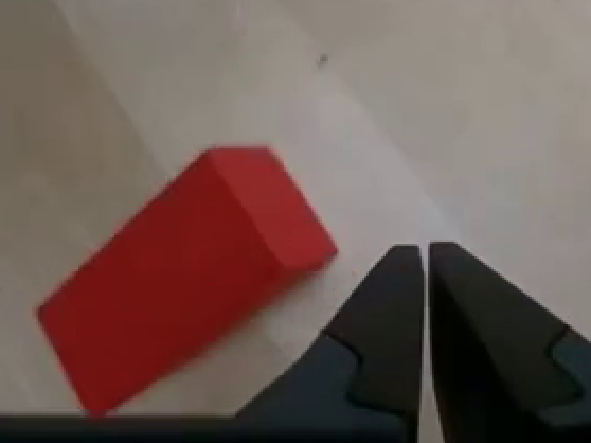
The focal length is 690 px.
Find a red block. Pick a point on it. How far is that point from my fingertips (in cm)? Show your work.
Where the fingertips would meet: at (422, 266), depth ≈ 10.9 cm
Red block: at (227, 240), depth ≈ 13.5 cm
Forward = object depth − fingertip depth = 13.5 − 10.9 = 2.6 cm
Right of the fingertips ≈ -3.6 cm
Down from the fingertips ≈ -0.1 cm
Straight-line distance = √(forward² + right² + down²) = √(2.6² + (-3.6)² + (-0.1)²) = 4.4 cm
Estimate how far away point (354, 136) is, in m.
0.161
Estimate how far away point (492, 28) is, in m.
0.165
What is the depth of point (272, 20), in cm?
17.0
